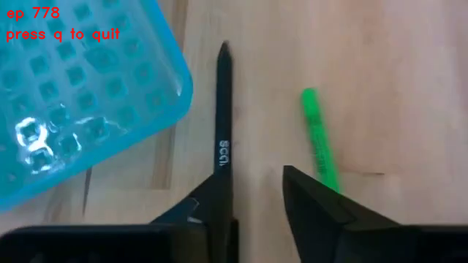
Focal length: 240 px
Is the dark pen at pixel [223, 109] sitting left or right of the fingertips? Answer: For the dark pen at pixel [223, 109], it's left.
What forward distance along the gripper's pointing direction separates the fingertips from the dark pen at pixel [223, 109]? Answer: That'd be 0.039 metres.
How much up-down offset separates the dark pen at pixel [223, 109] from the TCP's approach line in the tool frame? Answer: 0.021 metres up in the tool frame.
